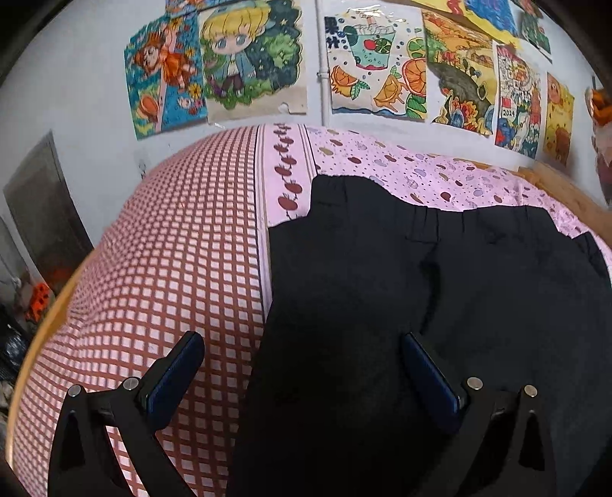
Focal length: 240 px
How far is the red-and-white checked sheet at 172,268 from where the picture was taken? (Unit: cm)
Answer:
About 14.6 centimetres
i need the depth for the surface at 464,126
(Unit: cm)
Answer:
About 46.3 centimetres
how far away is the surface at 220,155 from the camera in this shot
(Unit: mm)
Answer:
About 240 millimetres
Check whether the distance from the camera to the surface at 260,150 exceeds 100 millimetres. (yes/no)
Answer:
Yes
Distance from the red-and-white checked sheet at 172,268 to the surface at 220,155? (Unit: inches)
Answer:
About 6.3 inches
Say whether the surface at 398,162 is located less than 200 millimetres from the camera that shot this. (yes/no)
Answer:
No
